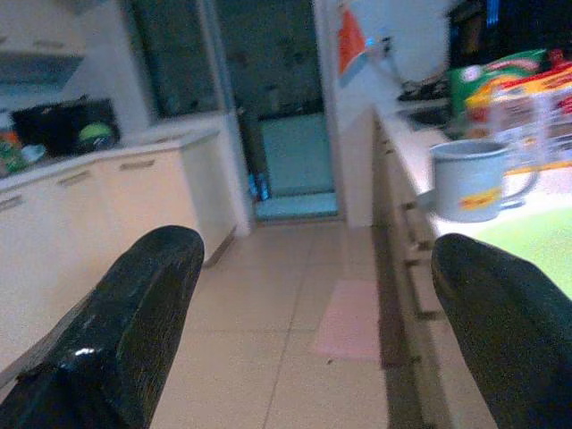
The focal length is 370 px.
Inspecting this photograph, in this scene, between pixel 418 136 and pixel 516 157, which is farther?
pixel 418 136

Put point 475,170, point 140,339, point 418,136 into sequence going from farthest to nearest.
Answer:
point 418,136 > point 475,170 > point 140,339

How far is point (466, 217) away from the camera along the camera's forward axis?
0.42 metres

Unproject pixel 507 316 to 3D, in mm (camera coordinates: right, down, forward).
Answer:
(41, 19, 69)

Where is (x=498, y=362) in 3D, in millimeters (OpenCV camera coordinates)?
(42, 29, 72)

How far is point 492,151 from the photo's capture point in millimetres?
421

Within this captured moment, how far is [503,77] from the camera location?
574 mm

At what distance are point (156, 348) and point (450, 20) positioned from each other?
40.47 inches

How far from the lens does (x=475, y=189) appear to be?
0.40 meters

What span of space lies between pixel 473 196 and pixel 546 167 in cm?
22.4

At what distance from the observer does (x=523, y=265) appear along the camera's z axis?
2.96 inches

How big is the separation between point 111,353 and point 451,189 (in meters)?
0.42

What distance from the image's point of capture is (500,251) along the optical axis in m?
0.08

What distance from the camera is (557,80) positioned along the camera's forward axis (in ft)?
1.67

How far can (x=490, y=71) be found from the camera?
596mm

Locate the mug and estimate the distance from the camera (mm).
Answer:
[469,179], 398 mm

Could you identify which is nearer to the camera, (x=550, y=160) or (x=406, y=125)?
(x=550, y=160)

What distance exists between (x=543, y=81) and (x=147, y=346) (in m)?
0.64
